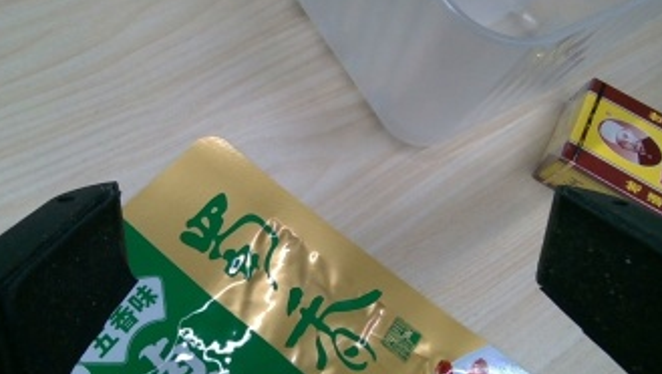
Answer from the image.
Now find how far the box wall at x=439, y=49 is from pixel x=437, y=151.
0.082 metres
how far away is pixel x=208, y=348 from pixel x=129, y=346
0.030 metres
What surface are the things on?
They are on a light surface with a wood-grain pattern.
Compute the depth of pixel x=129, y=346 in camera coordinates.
0.162 metres
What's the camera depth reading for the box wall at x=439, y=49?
0.158 metres
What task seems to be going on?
The gripper seems to be about to pick up the green and gold packet.
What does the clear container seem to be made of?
It seems to be made of translucent plastic.
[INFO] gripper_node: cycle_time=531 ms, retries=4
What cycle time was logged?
The logged cycle time was 531 ms.
